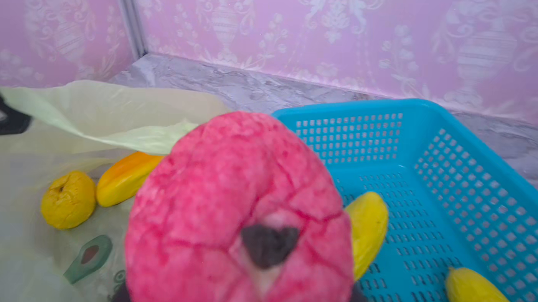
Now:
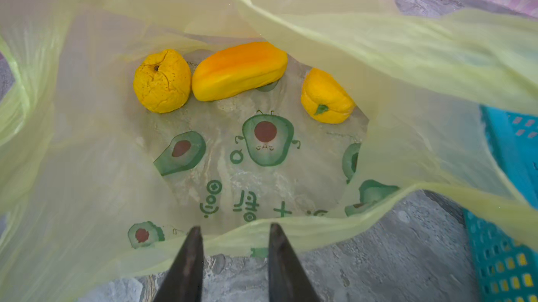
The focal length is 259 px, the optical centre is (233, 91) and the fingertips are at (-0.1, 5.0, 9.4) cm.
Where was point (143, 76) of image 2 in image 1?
[49, 199]
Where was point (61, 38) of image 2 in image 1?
out of view
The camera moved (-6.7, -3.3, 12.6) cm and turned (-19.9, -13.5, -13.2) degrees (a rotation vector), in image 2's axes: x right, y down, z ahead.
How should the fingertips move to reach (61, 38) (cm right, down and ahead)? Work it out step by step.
Same point in image 1: out of view, so can't triangulate
Estimated depth ~ 12.7 cm
Right of the camera = (x - centre x) * depth / focal length = (61 - 233) * 12.7 / 259 = -8.4 cm
Down from the camera = (y - centre y) * depth / focal length = (38 - 91) * 12.7 / 259 = -2.6 cm
From the fingertips = (right, down, depth) - fingertips = (-8.4, -2.6, 12.7) - (-0.1, 5.0, 9.4) = (-8.3, -7.6, 3.3) cm
Between the fingers? no
